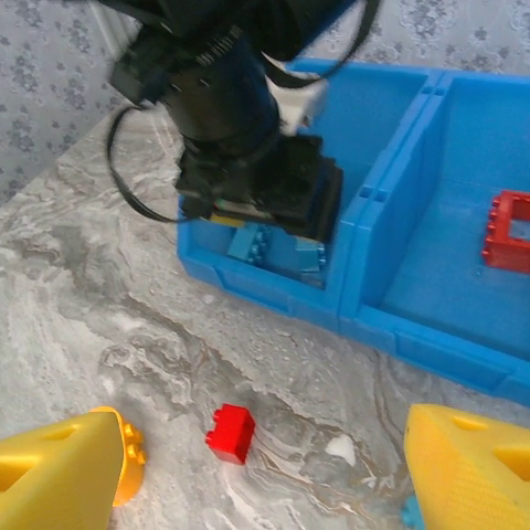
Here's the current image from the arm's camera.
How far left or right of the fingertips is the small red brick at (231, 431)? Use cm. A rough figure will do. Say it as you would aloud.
left two centimetres

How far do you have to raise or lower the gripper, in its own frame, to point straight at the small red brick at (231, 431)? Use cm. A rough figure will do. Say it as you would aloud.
down sixteen centimetres

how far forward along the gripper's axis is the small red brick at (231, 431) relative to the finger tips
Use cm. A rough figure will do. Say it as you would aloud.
fifteen centimetres

